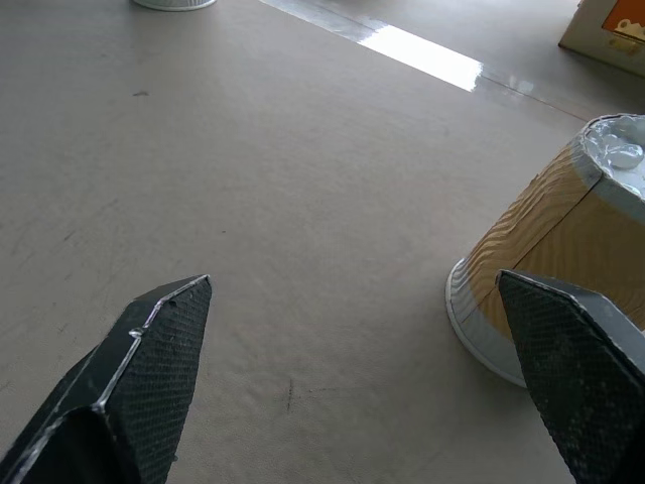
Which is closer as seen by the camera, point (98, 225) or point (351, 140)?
point (98, 225)

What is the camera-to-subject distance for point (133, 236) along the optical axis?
16.3cm

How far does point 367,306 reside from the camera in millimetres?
154

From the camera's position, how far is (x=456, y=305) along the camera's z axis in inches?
6.16

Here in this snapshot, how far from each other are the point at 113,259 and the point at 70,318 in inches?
1.06

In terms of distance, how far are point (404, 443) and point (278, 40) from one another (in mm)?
274

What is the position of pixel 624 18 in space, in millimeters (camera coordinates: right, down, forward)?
(260, -188, 334)

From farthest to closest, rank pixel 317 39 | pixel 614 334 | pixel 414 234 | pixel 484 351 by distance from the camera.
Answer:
pixel 317 39
pixel 414 234
pixel 484 351
pixel 614 334

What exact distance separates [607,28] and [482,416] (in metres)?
0.376

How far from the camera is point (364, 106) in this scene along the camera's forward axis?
24.5cm

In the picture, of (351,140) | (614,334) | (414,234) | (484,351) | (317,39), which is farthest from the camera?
(317,39)

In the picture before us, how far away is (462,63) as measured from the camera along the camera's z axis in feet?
0.979

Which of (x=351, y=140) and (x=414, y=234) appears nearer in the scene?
(x=414, y=234)

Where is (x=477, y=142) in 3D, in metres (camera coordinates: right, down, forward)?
(0.094, -0.058, 0.233)

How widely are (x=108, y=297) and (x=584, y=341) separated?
0.143 m

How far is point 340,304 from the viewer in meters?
0.153

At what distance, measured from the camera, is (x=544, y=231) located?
12.2cm

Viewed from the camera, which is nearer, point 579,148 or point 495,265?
point 579,148

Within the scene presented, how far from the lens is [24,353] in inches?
5.03

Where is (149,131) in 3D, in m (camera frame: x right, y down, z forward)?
(-0.087, -0.058, 0.209)

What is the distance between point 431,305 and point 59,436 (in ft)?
0.430

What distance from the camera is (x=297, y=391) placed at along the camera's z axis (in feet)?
0.425
